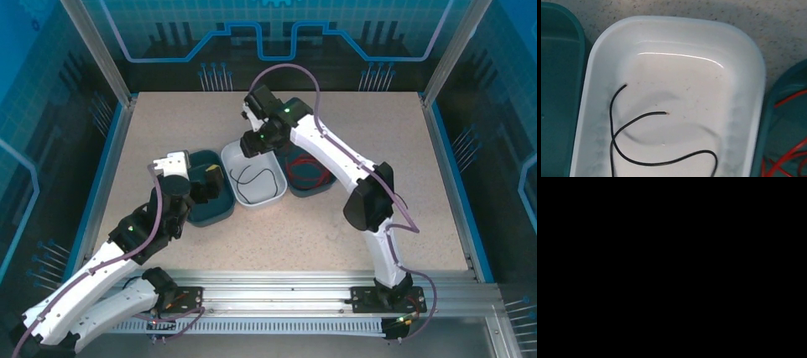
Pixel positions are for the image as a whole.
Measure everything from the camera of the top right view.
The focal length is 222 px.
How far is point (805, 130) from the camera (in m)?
0.235
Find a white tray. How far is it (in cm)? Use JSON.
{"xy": [752, 50], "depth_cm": 19.0}
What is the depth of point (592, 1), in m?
0.286
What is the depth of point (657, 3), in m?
0.270
